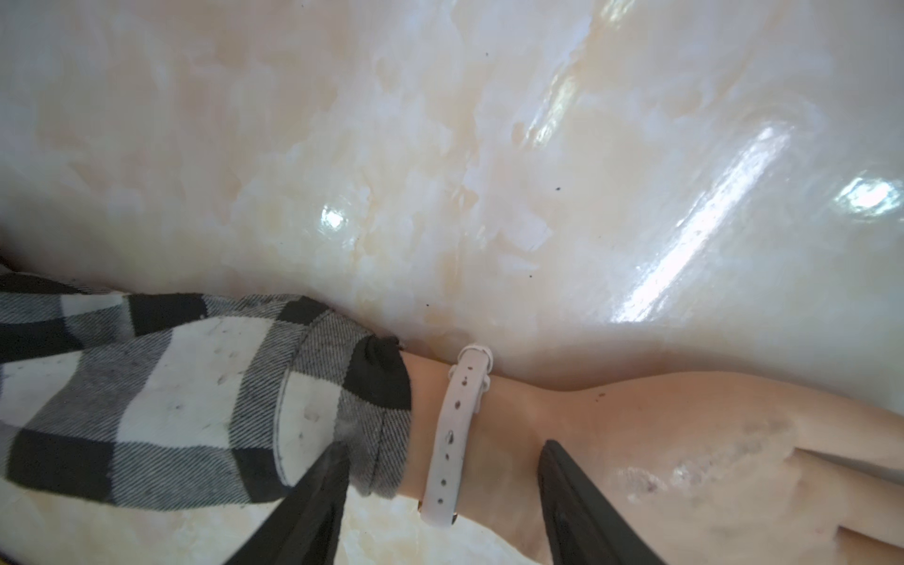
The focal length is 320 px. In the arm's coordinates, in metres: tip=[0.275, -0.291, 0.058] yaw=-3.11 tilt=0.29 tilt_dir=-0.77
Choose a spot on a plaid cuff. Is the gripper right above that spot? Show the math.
Plaid cuff: pixel (174, 401)
Where the gripper would land: (450, 451)
Error right in the picture ≈ -0.092 m
Error up in the picture ≈ 0.010 m
Picture right, in the arm's axes = (cos(yaw), sin(yaw)) = (cos(-3.11), sin(-3.11)) = (-1.000, -0.032)
Picture up, in the arm's axes = (-sin(yaw), cos(yaw)) = (0.032, -1.000)
Move = error right · picture right + error up · picture up = -0.092 · (-1.000, -0.032) + 0.010 · (0.032, -1.000) = (0.092, -0.007) m
New position = tip + move = (0.275, -0.291) + (0.092, -0.007) = (0.367, -0.298) m
Distance to move = √(0.092² + (-0.007)²) = 0.092 m
Lined up (within 0.02 m)? 0.092 ≥ 0.02, so no
